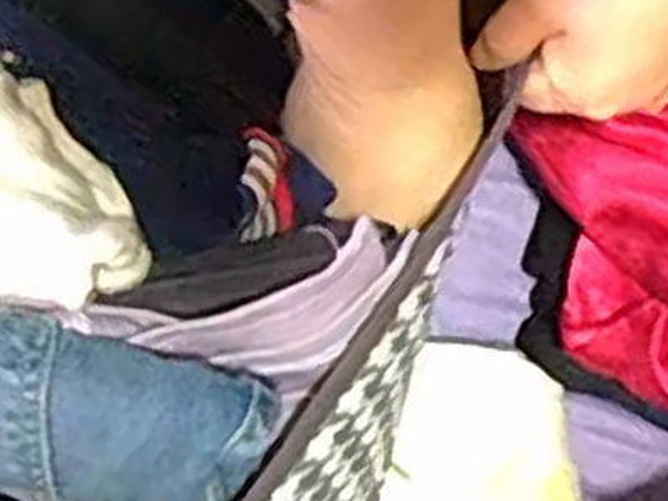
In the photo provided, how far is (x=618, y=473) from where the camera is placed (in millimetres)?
650

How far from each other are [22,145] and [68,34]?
0.279ft

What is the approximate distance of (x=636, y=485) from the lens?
0.65 m

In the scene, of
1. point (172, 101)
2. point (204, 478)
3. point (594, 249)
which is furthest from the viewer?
point (594, 249)

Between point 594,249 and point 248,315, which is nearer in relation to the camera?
point 248,315

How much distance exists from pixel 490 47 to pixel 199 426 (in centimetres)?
18.9

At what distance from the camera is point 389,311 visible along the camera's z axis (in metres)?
0.46

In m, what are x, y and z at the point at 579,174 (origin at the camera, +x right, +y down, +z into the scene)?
(0.111, -0.035, 0.578)

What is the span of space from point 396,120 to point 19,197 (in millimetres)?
144

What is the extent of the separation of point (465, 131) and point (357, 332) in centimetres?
9.2

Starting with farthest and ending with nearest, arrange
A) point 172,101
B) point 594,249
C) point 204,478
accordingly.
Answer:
point 594,249 → point 172,101 → point 204,478

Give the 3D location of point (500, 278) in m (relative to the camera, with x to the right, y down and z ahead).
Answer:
(0.084, 0.014, 0.651)

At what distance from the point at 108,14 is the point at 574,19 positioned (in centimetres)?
19.2

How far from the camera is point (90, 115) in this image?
520mm

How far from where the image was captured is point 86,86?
51.5cm

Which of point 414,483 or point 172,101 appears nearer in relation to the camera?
point 172,101

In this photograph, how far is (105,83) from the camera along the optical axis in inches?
20.41

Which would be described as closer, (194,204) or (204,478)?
(204,478)

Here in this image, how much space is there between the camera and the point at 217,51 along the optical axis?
534 mm

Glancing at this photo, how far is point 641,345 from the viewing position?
56.0 cm

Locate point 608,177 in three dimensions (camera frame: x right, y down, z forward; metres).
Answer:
(0.122, -0.033, 0.573)

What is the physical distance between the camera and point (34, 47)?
502mm

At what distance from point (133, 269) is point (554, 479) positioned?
247 millimetres
